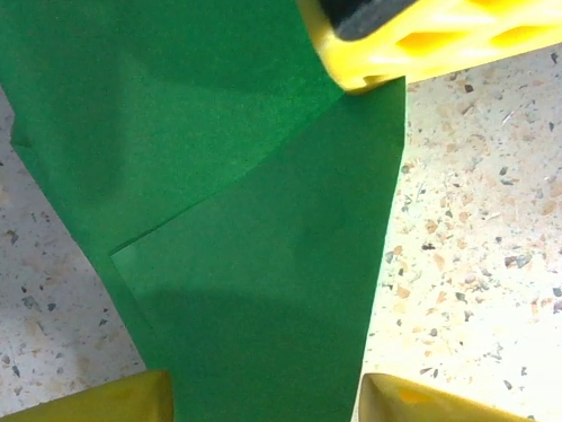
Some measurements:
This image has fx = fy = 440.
How far must I translate sideways so my jaws align with the green sheet at pixel (221, 184) in centimetres?
Relative to the jaws, the side-to-side position of the green sheet at pixel (221, 184) is 1.1cm left.
Tell me the up/down offset of the green sheet at pixel (221, 184) relative to the end effector's line of sight in the wrist image. In centimetres, please.
Seen from the wrist camera, the green sheet at pixel (221, 184) sits off the gripper axis vertically, at 3.5cm up.
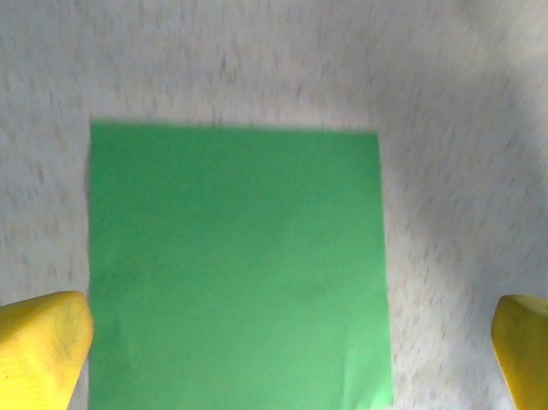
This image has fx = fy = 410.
How far must I translate sideways so my jaws align with the thin bright green paper sheet at pixel (238, 298) in centimetres?
Relative to the jaws, the side-to-side position of the thin bright green paper sheet at pixel (238, 298) is 3.2cm left.
